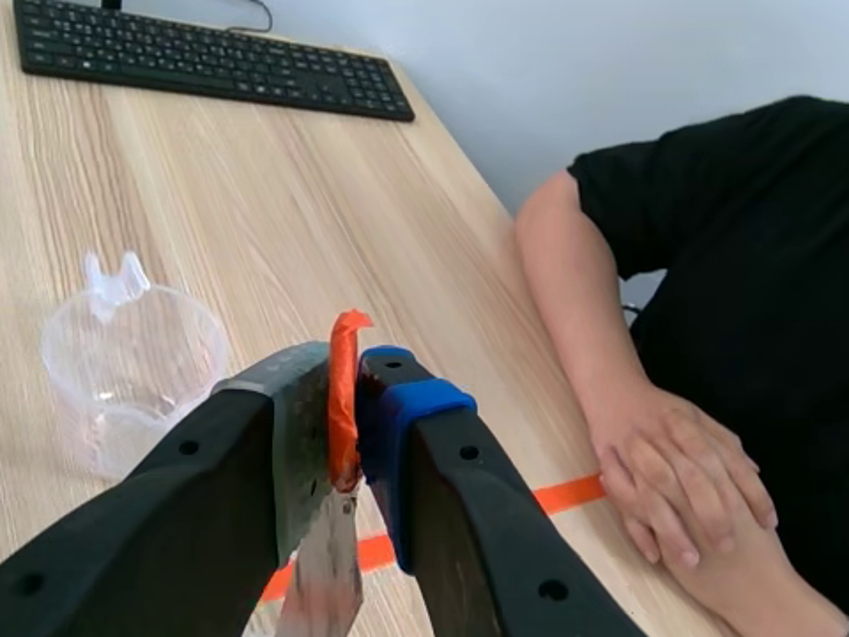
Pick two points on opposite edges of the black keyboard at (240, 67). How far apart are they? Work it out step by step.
Real span ≈ 41.1 cm
Edge pixels: (18, 33), (403, 92)
Span in pixels = √((403 − 18)² + (92 − 33)²) = 389 px
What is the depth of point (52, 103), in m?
0.61
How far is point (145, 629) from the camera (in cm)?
7.3
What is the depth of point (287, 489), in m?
0.11
